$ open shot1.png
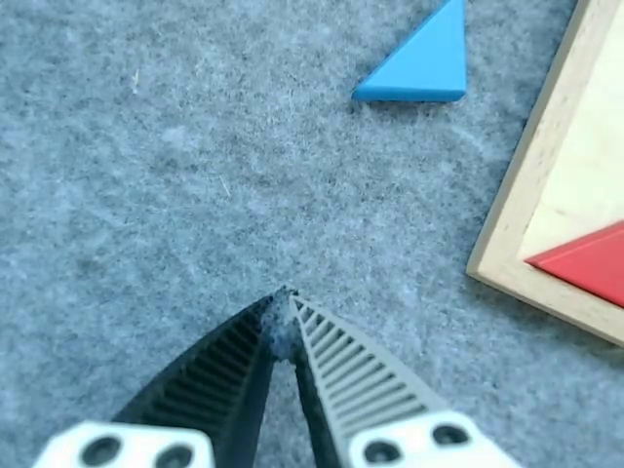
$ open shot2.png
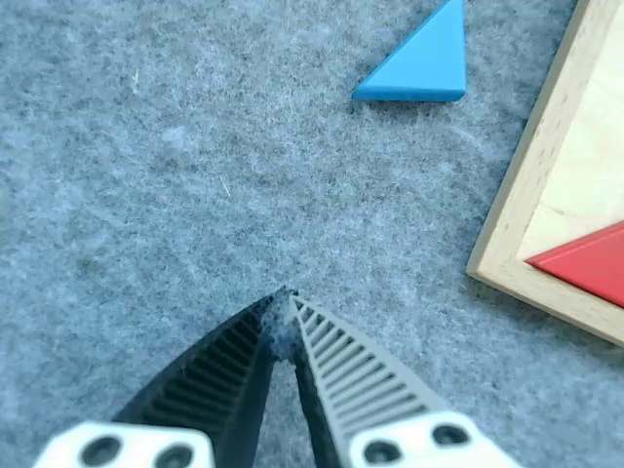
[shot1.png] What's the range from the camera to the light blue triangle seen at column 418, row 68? 5.1 inches.
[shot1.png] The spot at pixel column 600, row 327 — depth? 5.0 inches.
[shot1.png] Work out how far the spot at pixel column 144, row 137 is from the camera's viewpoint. 5.2 inches.
